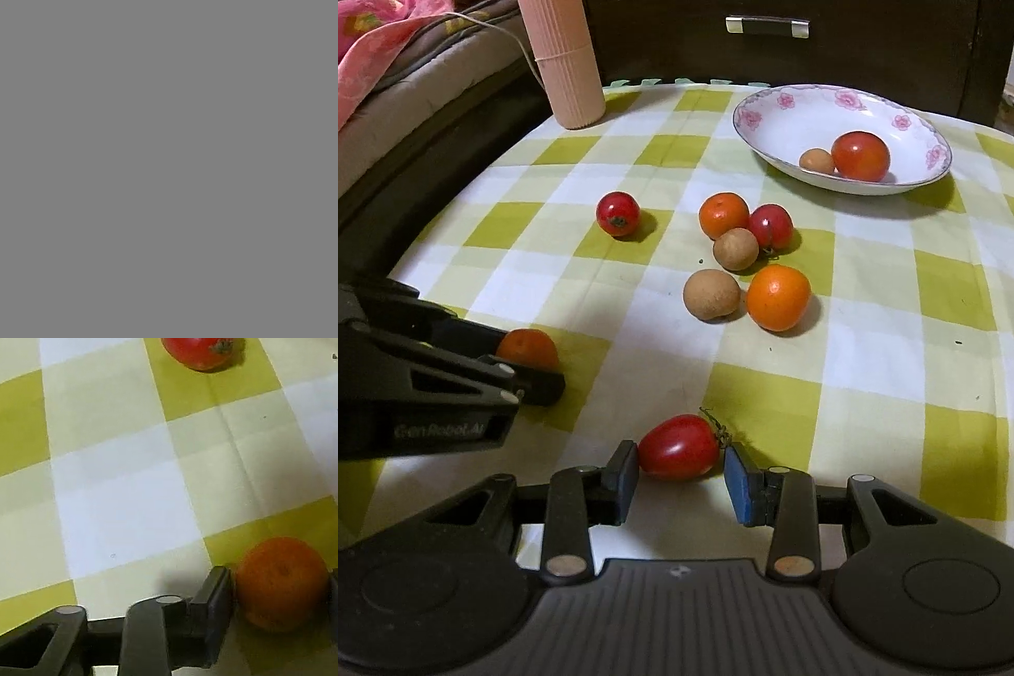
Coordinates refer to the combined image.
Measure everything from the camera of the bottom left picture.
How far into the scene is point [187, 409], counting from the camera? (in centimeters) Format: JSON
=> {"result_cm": 20.2}
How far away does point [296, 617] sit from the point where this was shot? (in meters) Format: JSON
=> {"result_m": 0.141}
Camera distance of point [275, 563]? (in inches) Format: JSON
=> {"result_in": 5.5}
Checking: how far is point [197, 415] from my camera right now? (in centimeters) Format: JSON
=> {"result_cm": 20.0}
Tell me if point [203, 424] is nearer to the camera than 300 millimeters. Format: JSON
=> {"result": true}
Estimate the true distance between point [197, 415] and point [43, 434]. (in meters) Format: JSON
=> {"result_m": 0.073}
